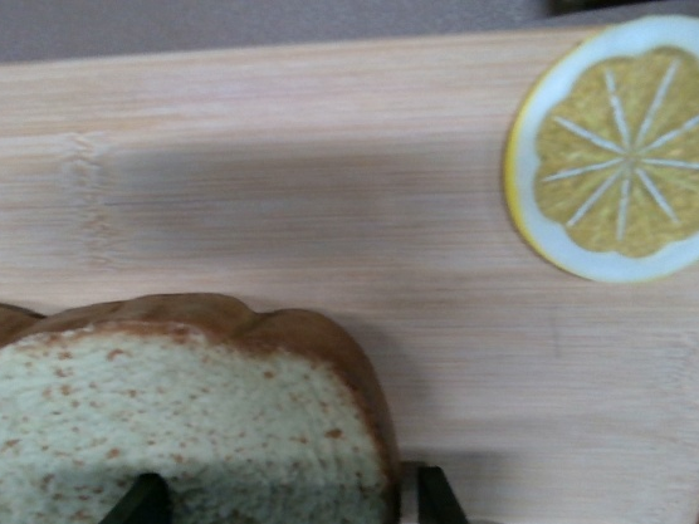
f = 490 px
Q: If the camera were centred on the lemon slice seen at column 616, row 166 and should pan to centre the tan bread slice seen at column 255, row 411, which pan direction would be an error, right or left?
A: Right.
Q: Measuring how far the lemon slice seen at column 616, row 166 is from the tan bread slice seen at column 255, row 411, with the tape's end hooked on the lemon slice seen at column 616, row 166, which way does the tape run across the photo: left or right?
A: Left.
